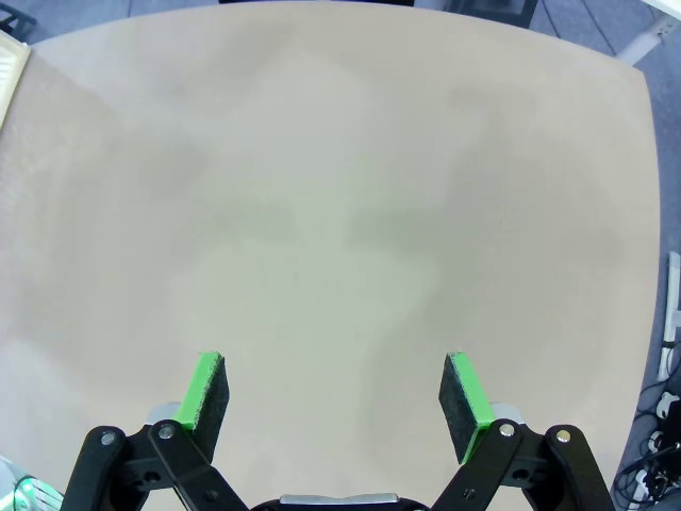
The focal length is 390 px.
Q1. What's the distance to the spot at [54, 382] from the camera position?
A. 55.6 centimeters B. 33.8 centimeters
A1. B

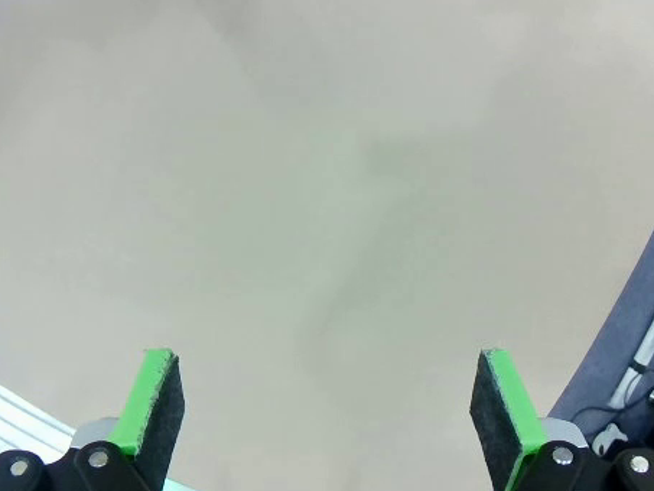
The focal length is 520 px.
Q2. What's the distance to the spot at [605, 420] from the camera position?
A. 196.8 centimeters B. 278.1 centimeters C. 139.3 centimeters
A2. C

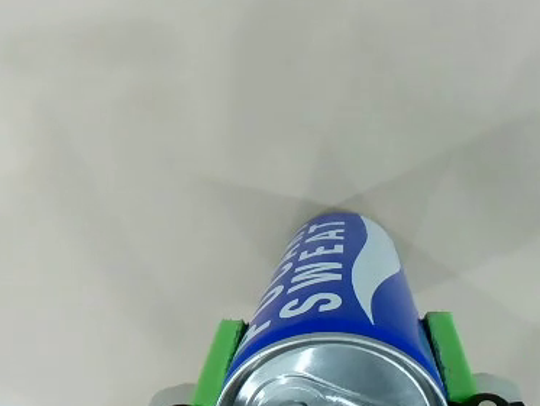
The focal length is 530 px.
Q3. What's the distance to the spot at [527, 206] from the camera position?
A. 21.2 centimeters B. 9.8 centimeters C. 4.5 centimeters
A3. A

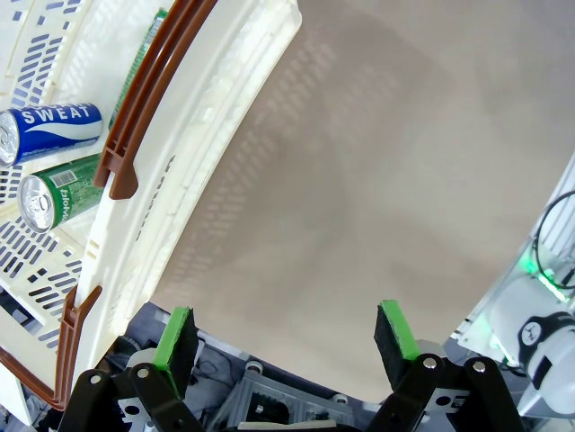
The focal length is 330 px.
Q4. What's the distance to the spot at [291, 305] from the camera position?
A. 37.5 centimeters B. 25.6 centimeters
A4. A

